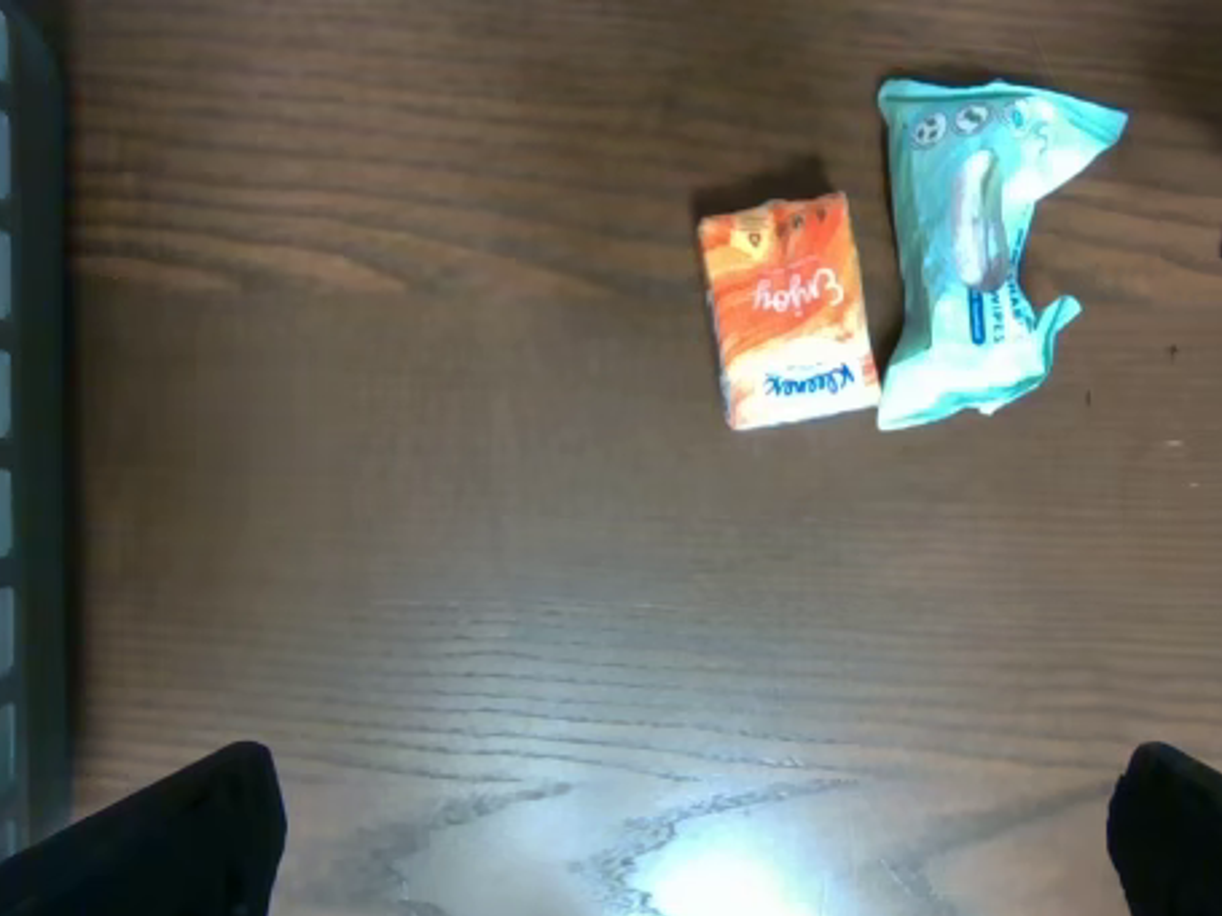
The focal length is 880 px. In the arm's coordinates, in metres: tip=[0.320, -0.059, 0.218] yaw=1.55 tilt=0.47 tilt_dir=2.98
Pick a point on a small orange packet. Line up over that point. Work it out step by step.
Small orange packet: pixel (785, 296)
Spot straight below the gripper: (648, 581)
Error right in the picture ≈ 0.044 m
Error up in the picture ≈ 0.099 m
Picture right, in the arm's axes = (cos(yaw), sin(yaw)) = (cos(1.55), sin(1.55)) = (0.021, 1.000)
Picture up, in the arm's axes = (-sin(yaw), cos(yaw)) = (-1.000, 0.021)
Move = error right × picture right + error up × picture up = 0.044 × (0.021, 1.000) + 0.099 × (-1.000, 0.021) = (-0.098, 0.046) m
Goal = tip + move = (0.320, -0.059) + (-0.098, 0.046) = (0.222, -0.013) m
Length of the move = √((-0.098)² + 0.046²) = 0.108 m
Lined up before the move (within 0.02 m)? 0.108 ≥ 0.02, so no
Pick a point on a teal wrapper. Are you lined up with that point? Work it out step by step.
Teal wrapper: pixel (1000, 138)
Spot straight below the gripper: (648, 581)
Error right in the picture ≈ 0.112 m
Error up in the picture ≈ 0.150 m
Picture right, in the arm's axes = (cos(yaw), sin(yaw)) = (cos(1.55), sin(1.55)) = (0.021, 1.000)
Picture up, in the arm's axes = (-sin(yaw), cos(yaw)) = (-1.000, 0.021)
Move = error right × picture right + error up × picture up = 0.112 × (0.021, 1.000) + 0.150 × (-1.000, 0.021) = (-0.148, 0.115) m
Goal = tip + move = (0.320, -0.059) + (-0.148, 0.115) = (0.172, 0.056) m
Length of the move = √((-0.148)² + 0.115²) = 0.187 m
Lined up (within 0.02 m)? 0.187 ≥ 0.02, so no
